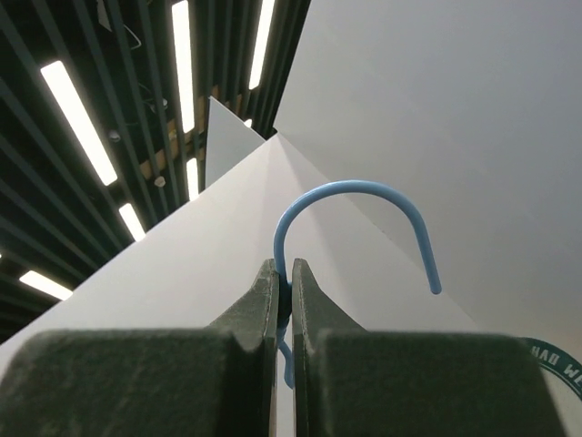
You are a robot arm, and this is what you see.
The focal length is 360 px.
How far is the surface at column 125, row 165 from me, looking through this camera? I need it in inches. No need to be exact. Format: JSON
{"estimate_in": 109}
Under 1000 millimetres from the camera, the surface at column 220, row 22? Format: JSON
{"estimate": false}
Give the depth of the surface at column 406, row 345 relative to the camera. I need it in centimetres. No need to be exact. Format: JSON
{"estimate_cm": 3}
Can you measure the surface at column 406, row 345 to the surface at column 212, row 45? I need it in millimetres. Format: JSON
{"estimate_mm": 2725}
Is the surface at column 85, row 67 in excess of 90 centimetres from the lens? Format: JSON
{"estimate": true}
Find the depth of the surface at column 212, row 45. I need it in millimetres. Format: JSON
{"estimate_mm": 2410}
